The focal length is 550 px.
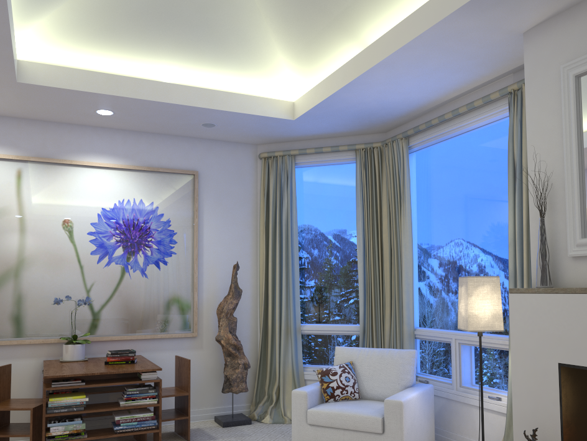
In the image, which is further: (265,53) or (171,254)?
(171,254)

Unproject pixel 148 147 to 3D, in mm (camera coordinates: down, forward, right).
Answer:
(-629, 4831, -1255)

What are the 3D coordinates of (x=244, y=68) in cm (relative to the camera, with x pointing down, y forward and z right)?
(-116, 432, -37)

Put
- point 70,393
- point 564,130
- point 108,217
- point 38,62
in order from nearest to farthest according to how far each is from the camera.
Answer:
point 564,130
point 70,393
point 38,62
point 108,217

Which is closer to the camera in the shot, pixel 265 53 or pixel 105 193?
pixel 265 53

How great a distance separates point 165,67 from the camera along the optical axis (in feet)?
13.6

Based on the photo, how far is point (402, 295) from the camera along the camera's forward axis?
439 cm

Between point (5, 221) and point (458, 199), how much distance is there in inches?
136

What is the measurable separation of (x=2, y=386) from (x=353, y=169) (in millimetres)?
3275

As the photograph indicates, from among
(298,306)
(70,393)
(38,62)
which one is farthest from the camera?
(298,306)

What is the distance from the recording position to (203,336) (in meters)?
4.82

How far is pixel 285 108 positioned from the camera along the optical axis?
449cm

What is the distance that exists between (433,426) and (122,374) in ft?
7.31

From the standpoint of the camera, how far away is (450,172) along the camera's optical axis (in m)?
4.17

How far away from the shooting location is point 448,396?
3.91 metres

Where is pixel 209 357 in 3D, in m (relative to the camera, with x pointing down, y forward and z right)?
(1.21, 4.83, -0.75)

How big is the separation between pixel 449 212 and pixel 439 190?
0.22m

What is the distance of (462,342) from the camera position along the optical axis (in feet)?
12.6

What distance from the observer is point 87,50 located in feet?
12.8

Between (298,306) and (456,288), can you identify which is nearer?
(456,288)

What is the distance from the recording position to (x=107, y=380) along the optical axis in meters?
3.75

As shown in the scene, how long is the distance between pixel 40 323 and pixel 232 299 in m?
1.53

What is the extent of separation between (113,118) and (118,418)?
2293 millimetres
